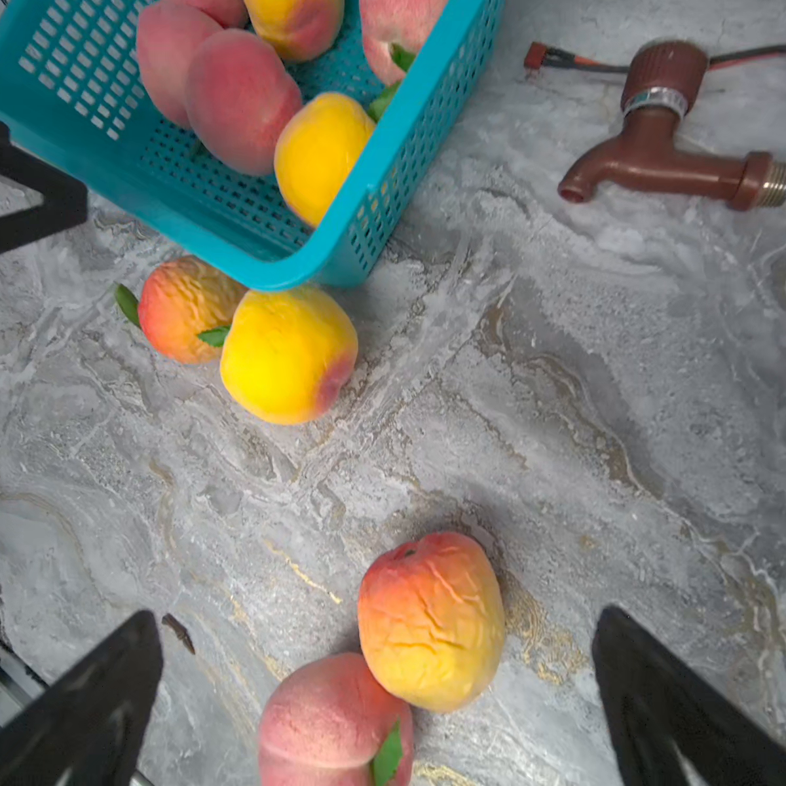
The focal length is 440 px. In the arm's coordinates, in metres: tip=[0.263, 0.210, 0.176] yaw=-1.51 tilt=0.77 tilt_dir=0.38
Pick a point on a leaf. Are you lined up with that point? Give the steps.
Leaf: at (385, 762)
Where the gripper would land, going straight down: (455, 570)
Offset right in the picture: about -0.034 m
Offset up in the picture: about -0.075 m
Picture right, in the arm's axes = (cos(yaw), sin(yaw)) = (cos(-1.51), sin(-1.51)) = (0.061, -0.998)
Picture up, in the arm's axes = (-sin(yaw), cos(yaw)) = (0.998, 0.061)
Move = offset right * picture right + offset up * picture up = -0.034 * (0.061, -0.998) + (-0.075) * (0.998, 0.061) = (-0.077, 0.029) m
Target = tip + move = (0.263, 0.210) + (-0.077, 0.029) = (0.186, 0.239) m
Distance to move = sqrt((-0.077)^2 + 0.029^2) = 0.082 m
Lined up (within 0.02 m)? 0.082 >= 0.02, so no
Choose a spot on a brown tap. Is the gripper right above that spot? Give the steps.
Brown tap: at (638, 159)
Where the gripper would land, going straight down: (455, 570)
Offset right in the picture: about 0.104 m
Offset up in the picture: about 0.200 m
Picture right, in the arm's axes = (cos(yaw), sin(yaw)) = (cos(-1.51), sin(-1.51)) = (0.061, -0.998)
Picture up, in the arm's axes = (-sin(yaw), cos(yaw)) = (0.998, 0.061)
Move = offset right * picture right + offset up * picture up = 0.104 * (0.061, -0.998) + 0.200 * (0.998, 0.061) = (0.206, -0.092) m
Target = tip + move = (0.263, 0.210) + (0.206, -0.092) = (0.469, 0.118) m
Distance to move = sqrt(0.206^2 + (-0.092)^2) = 0.226 m
Lined up (within 0.02 m)? 0.226 >= 0.02, so no
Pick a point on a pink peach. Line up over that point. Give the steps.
Pink peach: at (241, 96)
Where the gripper would land, going straight down: (455, 570)
Offset right in the picture: about -0.122 m
Offset up in the picture: about 0.257 m
Picture right, in the arm's axes = (cos(yaw), sin(yaw)) = (cos(-1.51), sin(-1.51)) = (0.061, -0.998)
Picture up, in the arm's axes = (-sin(yaw), cos(yaw)) = (0.998, 0.061)
Move = offset right * picture right + offset up * picture up = -0.122 * (0.061, -0.998) + 0.257 * (0.998, 0.061) = (0.249, 0.137) m
Target = tip + move = (0.263, 0.210) + (0.249, 0.137) = (0.512, 0.347) m
Distance to move = sqrt(0.249^2 + 0.137^2) = 0.284 m
Lined up to begin with (within 0.02 m)? 0.284 >= 0.02, so no
